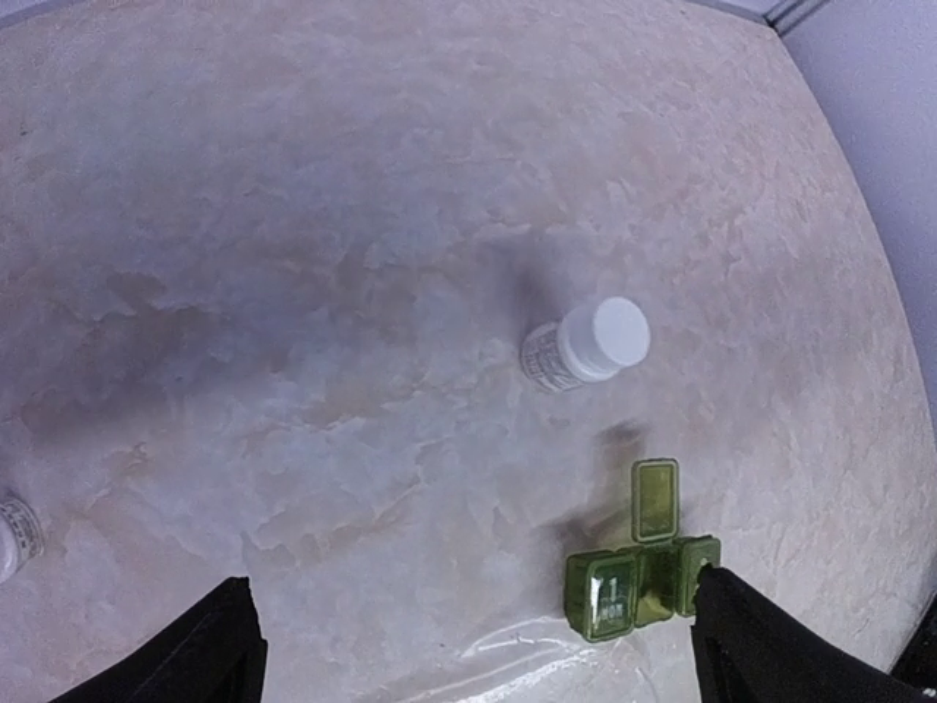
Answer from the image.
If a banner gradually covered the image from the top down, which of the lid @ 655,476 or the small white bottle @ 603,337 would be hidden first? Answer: The small white bottle.
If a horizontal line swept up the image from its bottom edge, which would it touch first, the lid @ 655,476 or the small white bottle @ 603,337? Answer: The lid.
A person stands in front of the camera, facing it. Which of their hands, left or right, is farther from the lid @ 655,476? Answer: Right.
